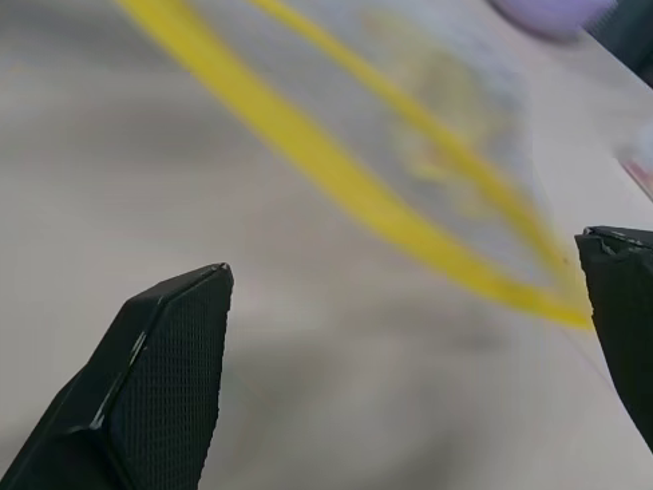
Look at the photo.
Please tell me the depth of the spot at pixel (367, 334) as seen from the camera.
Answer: about 0.188 m
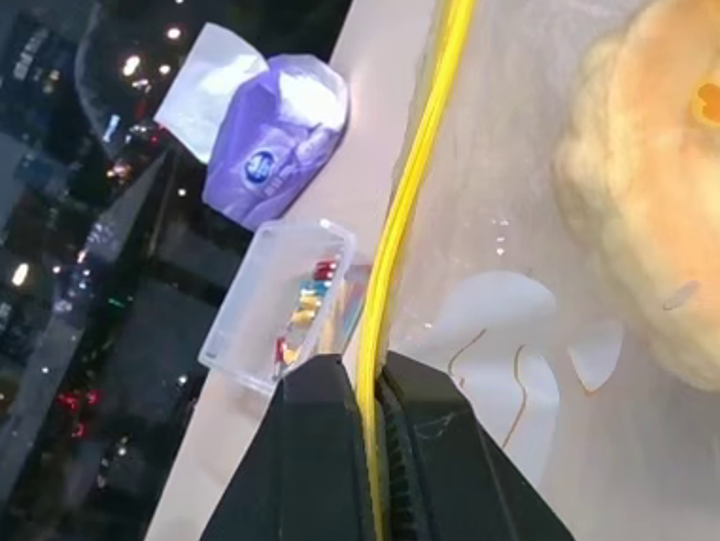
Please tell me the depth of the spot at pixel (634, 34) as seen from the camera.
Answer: about 0.152 m
